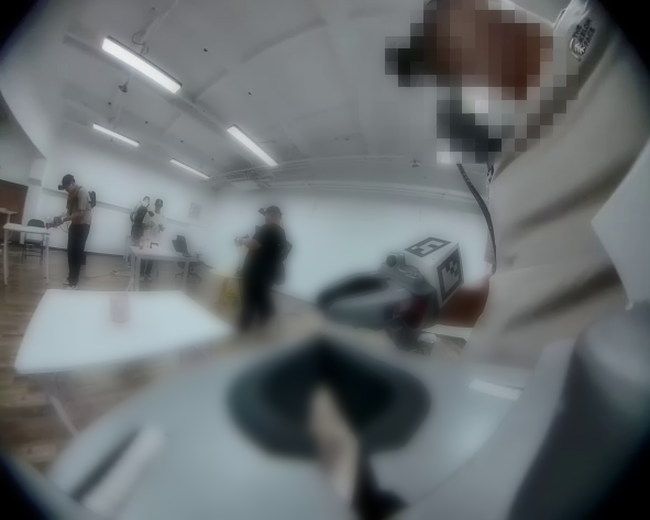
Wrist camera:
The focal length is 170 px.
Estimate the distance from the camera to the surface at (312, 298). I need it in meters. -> 3.71 m
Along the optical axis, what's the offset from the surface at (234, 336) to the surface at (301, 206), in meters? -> 2.22 m
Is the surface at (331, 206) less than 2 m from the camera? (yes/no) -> No
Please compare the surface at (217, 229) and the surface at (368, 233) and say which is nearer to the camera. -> The surface at (368, 233)
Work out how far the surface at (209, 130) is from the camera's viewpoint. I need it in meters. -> 2.37 m
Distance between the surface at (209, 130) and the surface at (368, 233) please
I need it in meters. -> 3.94 m
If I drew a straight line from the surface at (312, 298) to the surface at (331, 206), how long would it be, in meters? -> 2.17 m
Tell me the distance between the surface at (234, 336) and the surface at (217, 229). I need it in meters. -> 4.58 m
